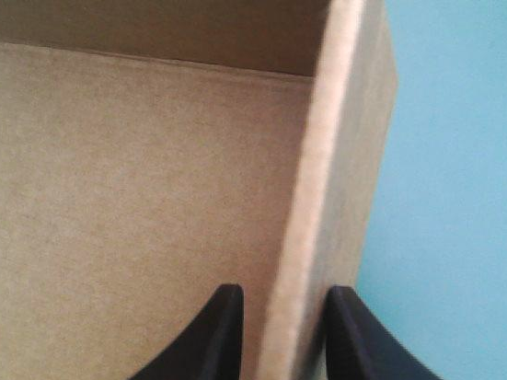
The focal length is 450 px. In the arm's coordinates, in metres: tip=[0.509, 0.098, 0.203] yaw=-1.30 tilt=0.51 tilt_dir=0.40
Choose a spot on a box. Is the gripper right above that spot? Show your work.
Box: at (184, 147)
Spot straight below the gripper: (285, 318)
Gap right in the picture: about -0.041 m
Gap up in the picture: about 0.057 m
Picture right, in the arm's axes = (cos(yaw), sin(yaw)) = (cos(-1.30), sin(-1.30)) = (0.267, -0.964)
Picture up, in the arm's axes = (-sin(yaw), cos(yaw)) = (0.964, 0.267)
Move = gap right * picture right + gap up * picture up = -0.041 * (0.267, -0.964) + 0.057 * (0.964, 0.267) = (0.044, 0.055) m
New position = tip + move = (0.509, 0.098) + (0.044, 0.055) = (0.553, 0.153) m
Length of the move = sqrt(0.044^2 + 0.055^2) = 0.070 m
Lined up (within 0.02 m)? 0.070 >= 0.02, so no
